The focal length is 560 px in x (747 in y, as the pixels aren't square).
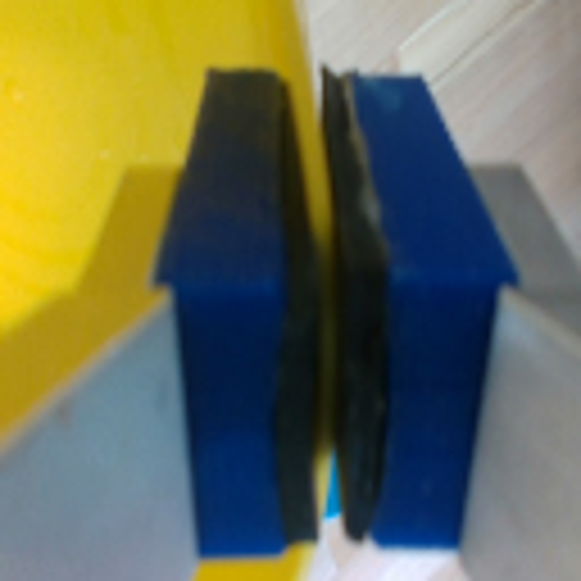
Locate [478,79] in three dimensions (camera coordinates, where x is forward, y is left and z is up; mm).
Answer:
(384, -127, 107)

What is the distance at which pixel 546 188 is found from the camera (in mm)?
434

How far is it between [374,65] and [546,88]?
142 millimetres

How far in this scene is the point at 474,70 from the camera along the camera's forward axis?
0.381 m

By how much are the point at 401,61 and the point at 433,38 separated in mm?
25

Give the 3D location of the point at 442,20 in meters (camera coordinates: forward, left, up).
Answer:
(0.363, -0.097, 0.129)

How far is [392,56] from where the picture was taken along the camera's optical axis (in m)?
0.357

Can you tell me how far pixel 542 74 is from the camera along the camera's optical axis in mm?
402

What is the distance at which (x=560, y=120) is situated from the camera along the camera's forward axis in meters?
0.418

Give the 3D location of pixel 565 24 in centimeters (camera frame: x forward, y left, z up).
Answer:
(39.9, -19.3, 14.0)

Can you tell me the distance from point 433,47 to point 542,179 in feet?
0.427

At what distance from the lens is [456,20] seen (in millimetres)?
366

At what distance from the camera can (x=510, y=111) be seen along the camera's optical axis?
0.400 meters

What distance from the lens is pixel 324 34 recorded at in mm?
336

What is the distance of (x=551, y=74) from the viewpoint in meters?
0.405
